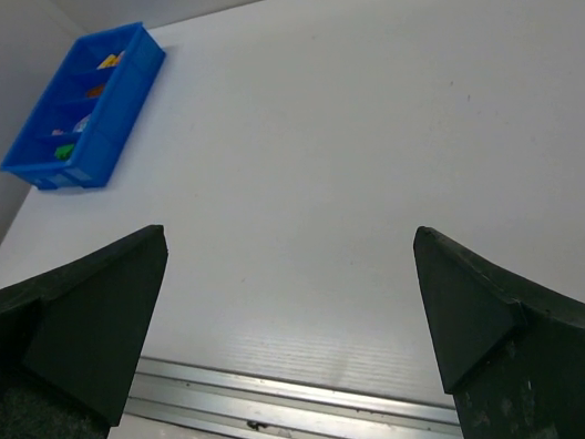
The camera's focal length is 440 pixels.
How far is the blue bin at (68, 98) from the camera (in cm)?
85.3
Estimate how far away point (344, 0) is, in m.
0.783
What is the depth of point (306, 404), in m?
0.457
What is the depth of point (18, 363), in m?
0.074
